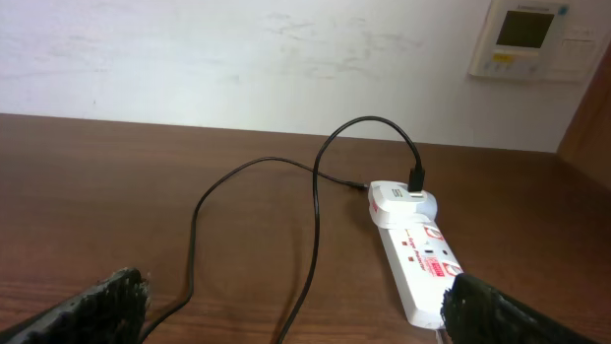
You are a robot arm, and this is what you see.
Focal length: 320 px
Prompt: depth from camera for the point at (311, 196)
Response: Somewhere near 444 mm.

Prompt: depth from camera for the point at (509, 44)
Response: Somewhere near 551 mm.

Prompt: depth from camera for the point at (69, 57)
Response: Somewhere near 539 mm.

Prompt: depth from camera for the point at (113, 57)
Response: Somewhere near 543 mm.

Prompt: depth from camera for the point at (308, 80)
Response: Somewhere near 577 mm.

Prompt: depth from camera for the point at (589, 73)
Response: Somewhere near 589 mm.

